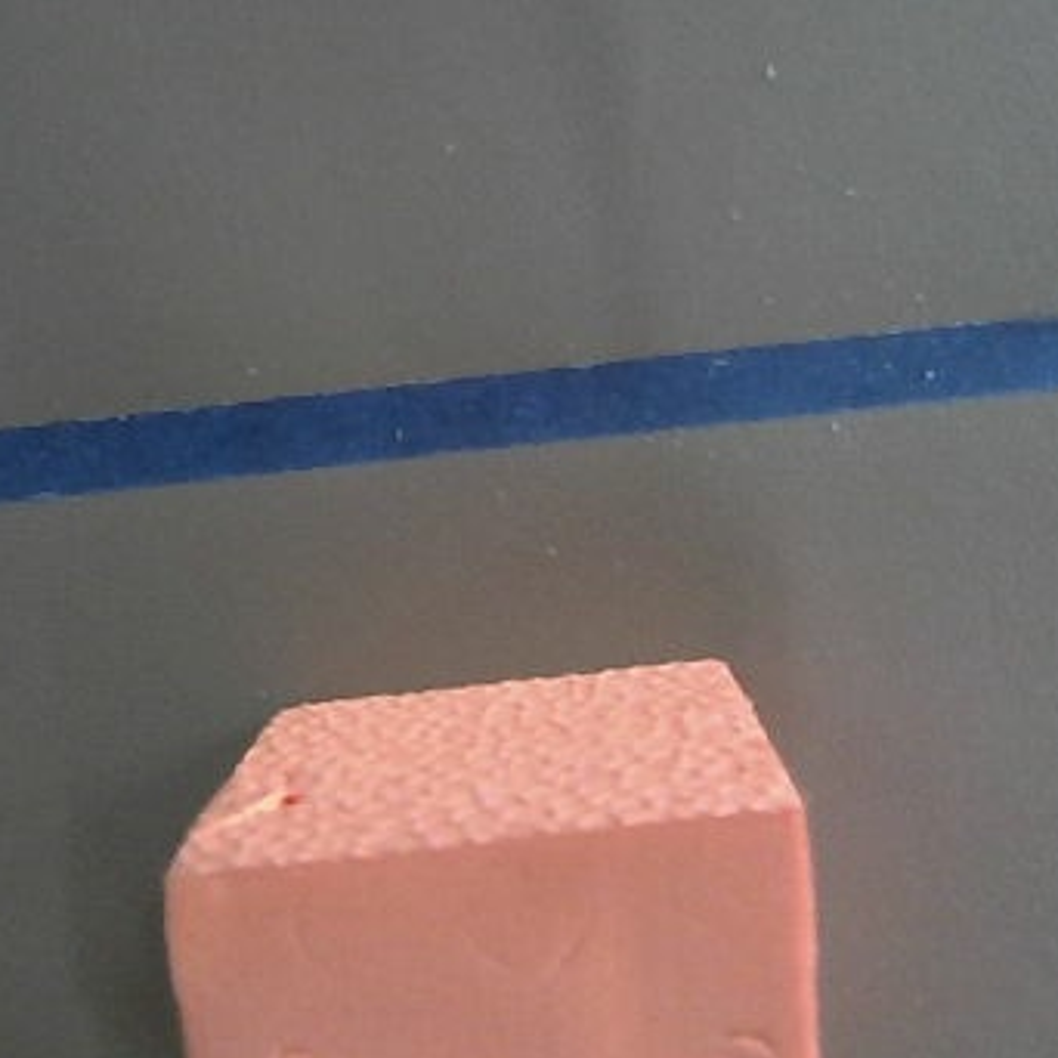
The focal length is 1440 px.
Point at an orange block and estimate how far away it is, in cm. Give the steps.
Position in the image: (487, 877)
Edges: (174, 861), (812, 861)
Size in pixels = 812 - 174 = 638 px
Actual size ≈ 5.8 cm
Distance from the camera = focal length · actual size / size in pixels = 1440 · 5.8 / 638 = 13.1 cm
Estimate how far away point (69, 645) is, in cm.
19.0
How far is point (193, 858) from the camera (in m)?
0.133
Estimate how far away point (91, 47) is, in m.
0.192
